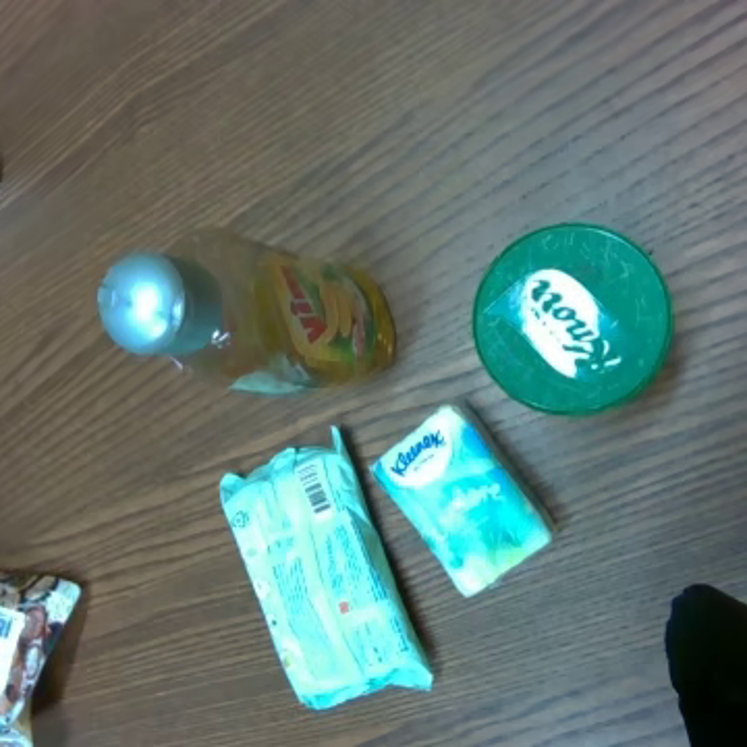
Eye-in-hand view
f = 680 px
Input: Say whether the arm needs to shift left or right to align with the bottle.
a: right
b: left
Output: b
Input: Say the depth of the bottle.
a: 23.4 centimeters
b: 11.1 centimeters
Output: a
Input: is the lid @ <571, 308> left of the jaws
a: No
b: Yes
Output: a
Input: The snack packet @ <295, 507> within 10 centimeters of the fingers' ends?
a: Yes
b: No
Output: b
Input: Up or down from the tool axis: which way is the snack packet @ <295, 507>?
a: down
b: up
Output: a
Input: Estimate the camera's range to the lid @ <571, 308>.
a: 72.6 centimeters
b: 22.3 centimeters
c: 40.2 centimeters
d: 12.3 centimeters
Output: b
